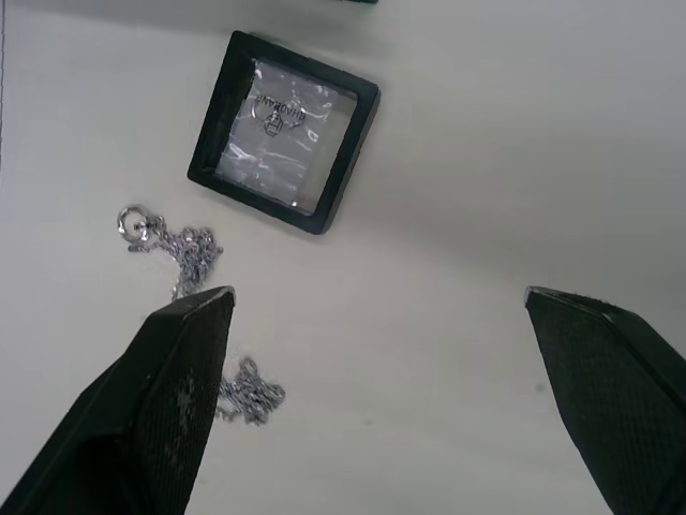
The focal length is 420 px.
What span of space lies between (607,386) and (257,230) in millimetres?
170

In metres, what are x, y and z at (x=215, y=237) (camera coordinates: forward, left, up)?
(0.217, 0.066, 0.010)

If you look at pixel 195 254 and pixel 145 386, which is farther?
pixel 195 254

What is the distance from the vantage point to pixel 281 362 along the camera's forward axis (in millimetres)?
222

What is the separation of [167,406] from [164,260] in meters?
0.175

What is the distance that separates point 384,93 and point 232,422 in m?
0.188

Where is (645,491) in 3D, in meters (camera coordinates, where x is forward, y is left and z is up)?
(0.063, -0.046, -0.036)

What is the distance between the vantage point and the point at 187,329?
0.073m

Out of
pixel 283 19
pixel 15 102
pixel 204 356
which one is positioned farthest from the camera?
pixel 15 102

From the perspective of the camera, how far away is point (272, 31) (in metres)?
0.191

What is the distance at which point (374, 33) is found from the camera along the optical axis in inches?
7.33

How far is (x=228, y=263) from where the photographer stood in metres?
0.218

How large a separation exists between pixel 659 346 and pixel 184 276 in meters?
0.206

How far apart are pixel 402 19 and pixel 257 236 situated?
0.395ft

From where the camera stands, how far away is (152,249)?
22.3 cm

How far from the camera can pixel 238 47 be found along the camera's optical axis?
0.181 metres

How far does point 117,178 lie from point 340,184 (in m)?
0.122

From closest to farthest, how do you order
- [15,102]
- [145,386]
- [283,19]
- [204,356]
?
1. [145,386]
2. [204,356]
3. [283,19]
4. [15,102]

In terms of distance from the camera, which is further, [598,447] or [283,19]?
[283,19]

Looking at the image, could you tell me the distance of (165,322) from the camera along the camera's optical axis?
0.074m

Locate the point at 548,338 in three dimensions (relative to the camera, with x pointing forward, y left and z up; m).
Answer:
(0.093, -0.045, -0.018)

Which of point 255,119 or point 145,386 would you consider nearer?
point 145,386

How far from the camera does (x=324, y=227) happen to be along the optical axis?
7.55 inches
